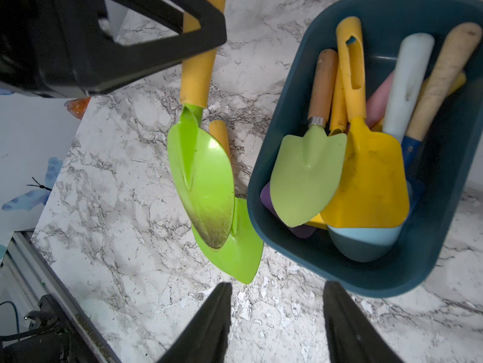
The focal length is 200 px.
Operator: To group a napkin with the dark teal storage box at pixel x=384, y=277, which side of the photo, left or right, should it be placed on?
Robot: Right.
Operator: Would a robot be mistaken if it reported that the yellow handle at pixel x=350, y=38 appears left of the shovel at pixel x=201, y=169 in the camera image?
Robot: Yes.
Operator: If you cropped inward from the left edge of this photo, which would be cut off first, the shovel or the yellow handle?
Robot: The shovel.
Operator: Rotate this image 180 degrees: would the shovel then appear lower than the yellow handle?
Robot: No.
